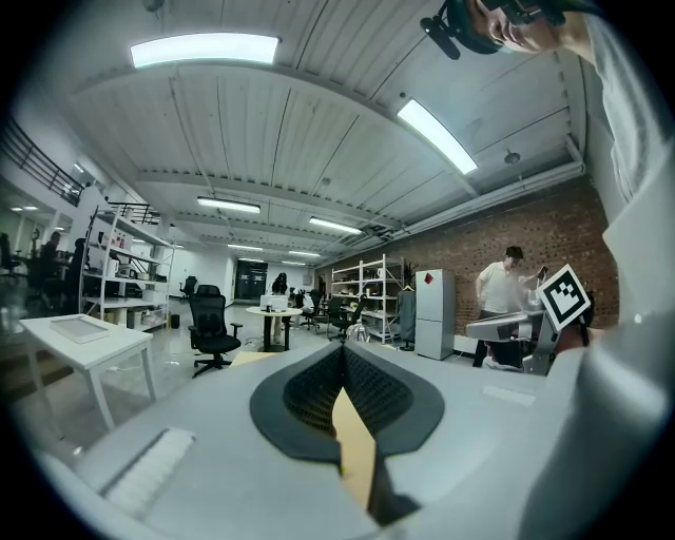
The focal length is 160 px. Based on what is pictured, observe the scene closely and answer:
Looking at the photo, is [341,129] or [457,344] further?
[457,344]

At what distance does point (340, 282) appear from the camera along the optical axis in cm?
501.9

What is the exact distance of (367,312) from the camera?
3.851 m

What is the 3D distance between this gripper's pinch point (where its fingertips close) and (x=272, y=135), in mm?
2275

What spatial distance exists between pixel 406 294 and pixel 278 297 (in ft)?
7.748

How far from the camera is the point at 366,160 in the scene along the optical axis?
1.949 m

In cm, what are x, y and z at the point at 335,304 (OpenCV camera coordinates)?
(-9.3, 98.5, 394.4)

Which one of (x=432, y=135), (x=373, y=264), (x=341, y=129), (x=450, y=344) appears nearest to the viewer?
(x=432, y=135)

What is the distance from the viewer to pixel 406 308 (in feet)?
9.451

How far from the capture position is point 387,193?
8.752 ft

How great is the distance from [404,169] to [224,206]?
10.024ft

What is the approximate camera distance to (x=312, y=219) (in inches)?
120.72

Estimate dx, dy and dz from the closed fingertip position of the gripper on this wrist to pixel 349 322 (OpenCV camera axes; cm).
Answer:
(20.7, 117.2, 319.2)

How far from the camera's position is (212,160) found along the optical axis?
68.27 inches

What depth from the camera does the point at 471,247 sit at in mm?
2323

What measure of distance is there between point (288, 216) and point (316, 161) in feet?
6.469

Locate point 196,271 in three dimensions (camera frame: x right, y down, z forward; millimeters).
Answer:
(-4880, 216, 4367)

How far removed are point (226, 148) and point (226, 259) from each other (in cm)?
437.2

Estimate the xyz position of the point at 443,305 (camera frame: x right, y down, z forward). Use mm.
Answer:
(1631, 631, 2208)

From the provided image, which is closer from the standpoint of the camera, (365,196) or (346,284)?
(365,196)

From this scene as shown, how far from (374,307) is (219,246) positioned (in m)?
5.569

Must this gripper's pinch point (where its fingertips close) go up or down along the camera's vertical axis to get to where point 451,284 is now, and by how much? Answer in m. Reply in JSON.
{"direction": "down", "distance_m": 0.276}

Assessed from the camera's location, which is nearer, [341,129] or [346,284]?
[341,129]

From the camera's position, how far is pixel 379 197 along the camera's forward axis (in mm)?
2821

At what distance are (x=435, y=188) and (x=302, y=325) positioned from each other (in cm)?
468.6

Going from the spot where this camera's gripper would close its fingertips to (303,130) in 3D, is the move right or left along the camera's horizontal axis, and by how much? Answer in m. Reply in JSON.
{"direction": "left", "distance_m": 0.424}

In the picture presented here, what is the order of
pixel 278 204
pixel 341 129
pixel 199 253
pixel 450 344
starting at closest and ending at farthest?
pixel 341 129
pixel 450 344
pixel 278 204
pixel 199 253
